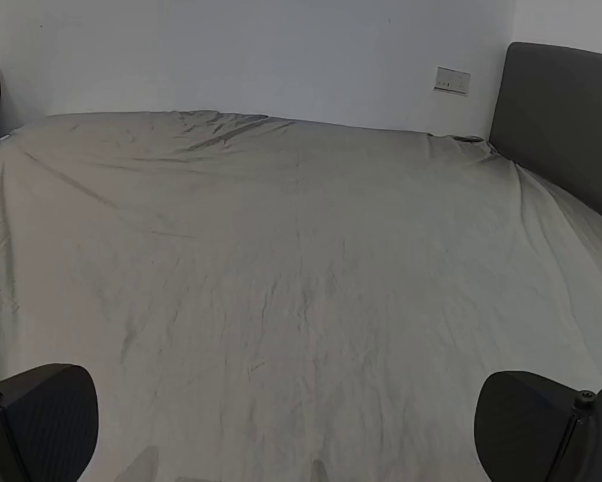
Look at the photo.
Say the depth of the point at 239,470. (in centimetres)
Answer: 23.0 cm
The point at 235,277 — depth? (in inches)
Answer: 17.1 in
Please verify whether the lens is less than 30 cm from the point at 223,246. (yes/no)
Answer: no
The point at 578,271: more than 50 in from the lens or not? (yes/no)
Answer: no
